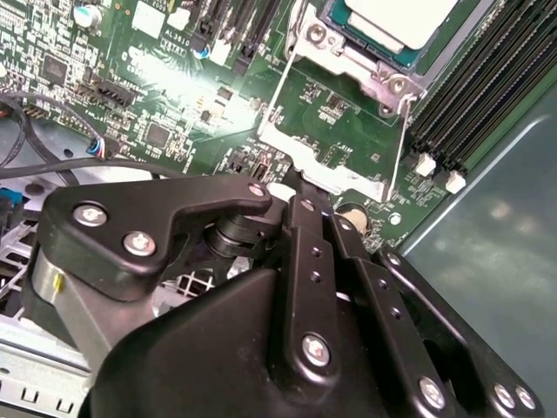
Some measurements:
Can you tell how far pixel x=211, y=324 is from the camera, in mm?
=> approx. 66 mm
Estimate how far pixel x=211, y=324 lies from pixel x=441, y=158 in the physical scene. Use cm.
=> approx. 15.7 cm
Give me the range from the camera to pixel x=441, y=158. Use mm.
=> approx. 179 mm
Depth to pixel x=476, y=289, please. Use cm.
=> approx. 21.5 cm
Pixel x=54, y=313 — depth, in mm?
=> approx. 76 mm
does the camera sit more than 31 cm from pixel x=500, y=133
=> no
